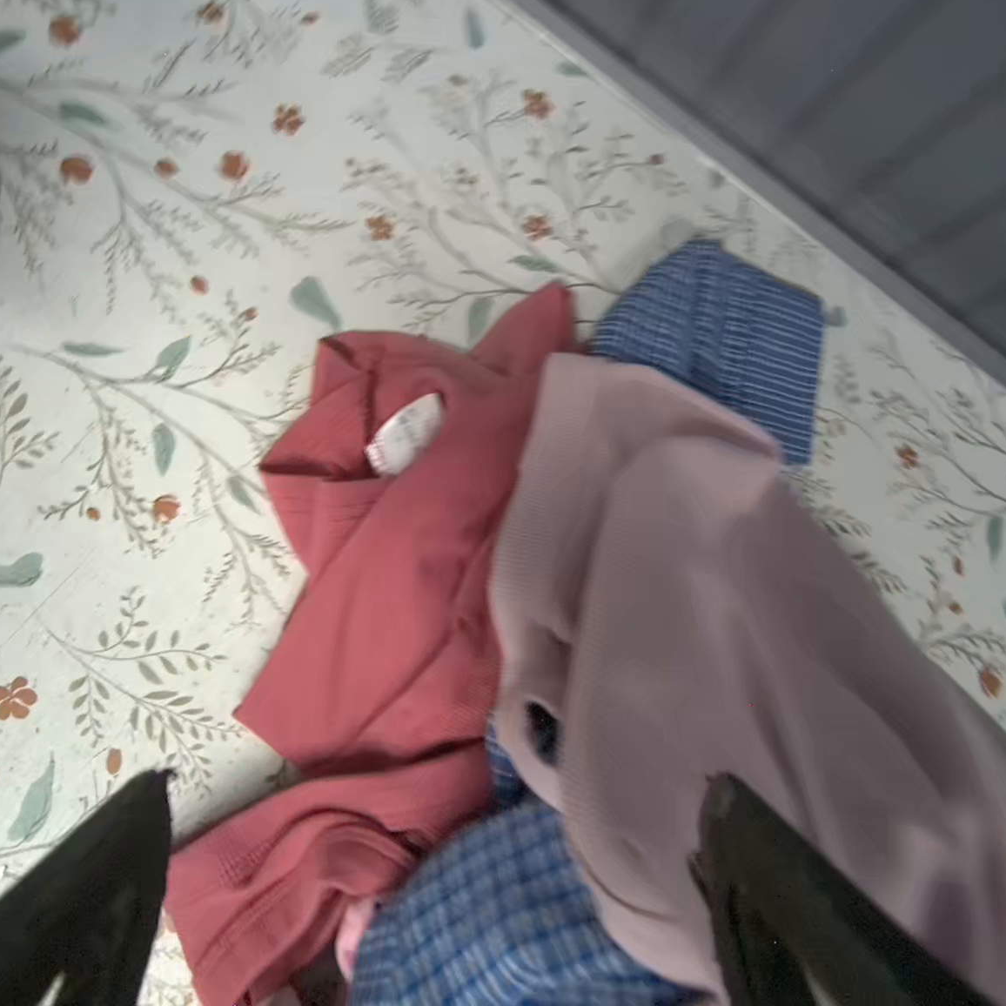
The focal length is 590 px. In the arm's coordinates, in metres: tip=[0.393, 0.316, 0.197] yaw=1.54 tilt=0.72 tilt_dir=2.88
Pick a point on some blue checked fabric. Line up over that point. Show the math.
Blue checked fabric: at (708, 318)
Spot straight below the gripper: (359, 688)
Gap right in the image ≈ 0.189 m
Gap up in the image ≈ 0.177 m
Image right, in the arm's axes = (cos(yaw), sin(yaw)) = (cos(1.54), sin(1.54)) = (0.031, 1.000)
Image up, in the arm's axes = (-sin(yaw), cos(yaw)) = (-1.000, 0.031)
Move = gap right × image right + gap up × image up = 0.189 × (0.031, 1.000) + 0.177 × (-1.000, 0.031) = (-0.171, 0.194) m
New position = tip + move = (0.393, 0.316) + (-0.171, 0.194) = (0.222, 0.510) m
Length of the move = √((-0.171)² + 0.194²) = 0.259 m
Lined up before the move (within 0.02 m)? 0.259 ≥ 0.02, so no
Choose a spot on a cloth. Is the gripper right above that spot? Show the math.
Cloth: at (627, 616)
Spot straight below the gripper: (359, 688)
Gap right in the image ≈ 0.077 m
Gap up in the image ≈ 0.026 m
Image right, in the arm's axes = (cos(yaw), sin(yaw)) = (cos(1.54), sin(1.54)) = (0.031, 1.000)
Image up, in the arm's axes = (-sin(yaw), cos(yaw)) = (-1.000, 0.031)
Move = gap right × image right + gap up × image up = 0.077 × (0.031, 1.000) + 0.026 × (-1.000, 0.031) = (-0.024, 0.078) m
New position = tip + move = (0.393, 0.316) + (-0.024, 0.078) = (0.369, 0.394) m
Length of the move = √((-0.024)² + 0.078²) = 0.082 m
Lined up (within 0.02 m)? 0.082 ≥ 0.02, so no
